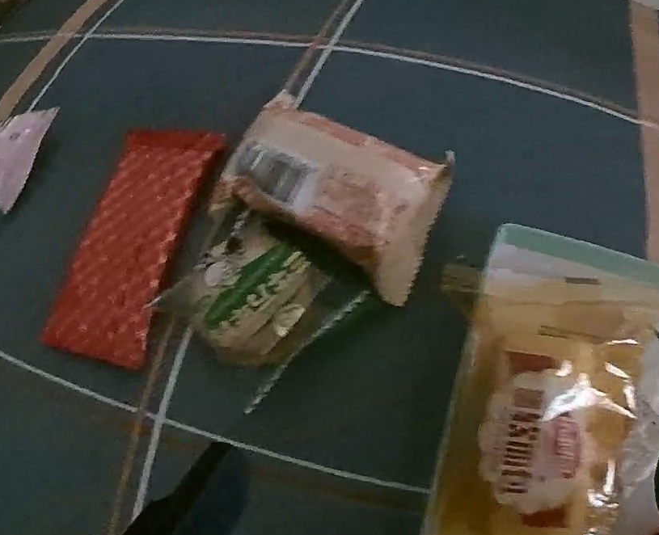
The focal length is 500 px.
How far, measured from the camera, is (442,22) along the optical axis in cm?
29.3

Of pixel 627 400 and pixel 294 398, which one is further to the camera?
pixel 294 398

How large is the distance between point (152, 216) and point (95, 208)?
0.038 m

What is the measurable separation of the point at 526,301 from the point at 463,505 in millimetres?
70

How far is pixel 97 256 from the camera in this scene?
22.2 cm

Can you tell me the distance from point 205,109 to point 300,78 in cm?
5.6

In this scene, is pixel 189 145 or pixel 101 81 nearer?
pixel 189 145

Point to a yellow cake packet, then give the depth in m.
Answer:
[556, 440], 0.123 m

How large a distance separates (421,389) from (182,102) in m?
0.210

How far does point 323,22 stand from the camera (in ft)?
0.981

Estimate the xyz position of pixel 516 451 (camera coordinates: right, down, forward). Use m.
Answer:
(0.050, 0.051, 0.123)

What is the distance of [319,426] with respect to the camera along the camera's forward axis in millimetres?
185

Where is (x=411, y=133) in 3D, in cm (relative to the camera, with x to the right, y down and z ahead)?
(4.0, -6.9, 24.7)

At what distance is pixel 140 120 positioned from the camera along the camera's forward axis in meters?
0.271

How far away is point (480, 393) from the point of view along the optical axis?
0.496 ft

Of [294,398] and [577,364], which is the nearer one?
[577,364]

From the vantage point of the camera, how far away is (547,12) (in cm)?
29.9

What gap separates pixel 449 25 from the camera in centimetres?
29.1
